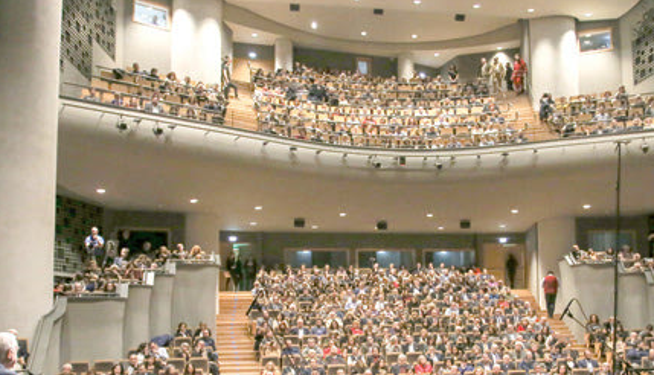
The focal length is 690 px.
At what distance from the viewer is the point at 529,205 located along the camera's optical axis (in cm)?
1939

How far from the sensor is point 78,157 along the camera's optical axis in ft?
50.6

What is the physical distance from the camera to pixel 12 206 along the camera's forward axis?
38.4 feet

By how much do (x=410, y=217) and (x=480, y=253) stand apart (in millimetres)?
4229

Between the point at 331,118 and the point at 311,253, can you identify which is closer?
the point at 331,118

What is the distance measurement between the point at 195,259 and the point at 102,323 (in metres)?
3.77

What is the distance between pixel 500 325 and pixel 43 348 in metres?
8.78

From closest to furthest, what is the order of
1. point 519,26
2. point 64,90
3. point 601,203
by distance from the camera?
1. point 64,90
2. point 601,203
3. point 519,26

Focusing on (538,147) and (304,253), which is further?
(304,253)

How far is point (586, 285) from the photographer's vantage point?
54.7 ft

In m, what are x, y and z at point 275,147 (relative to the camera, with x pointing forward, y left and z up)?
(16.55, 1.16, 0.92)

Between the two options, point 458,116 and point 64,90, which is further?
point 458,116

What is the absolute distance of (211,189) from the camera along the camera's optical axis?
59.9ft

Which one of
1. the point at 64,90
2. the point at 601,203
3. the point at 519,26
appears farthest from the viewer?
the point at 519,26

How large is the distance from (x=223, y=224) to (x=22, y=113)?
37.3 ft

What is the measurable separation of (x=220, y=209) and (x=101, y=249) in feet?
12.8

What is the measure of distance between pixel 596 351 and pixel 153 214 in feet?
43.1

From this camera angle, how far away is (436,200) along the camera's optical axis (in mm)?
19224

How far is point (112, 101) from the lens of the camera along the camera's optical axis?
1470cm

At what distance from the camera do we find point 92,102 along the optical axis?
14330 millimetres

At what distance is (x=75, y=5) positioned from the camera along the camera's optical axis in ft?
56.4

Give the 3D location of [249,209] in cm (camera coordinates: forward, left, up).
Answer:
(2048, 219, -66)

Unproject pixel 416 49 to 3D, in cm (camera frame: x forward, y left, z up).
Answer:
(2537, -331, 500)
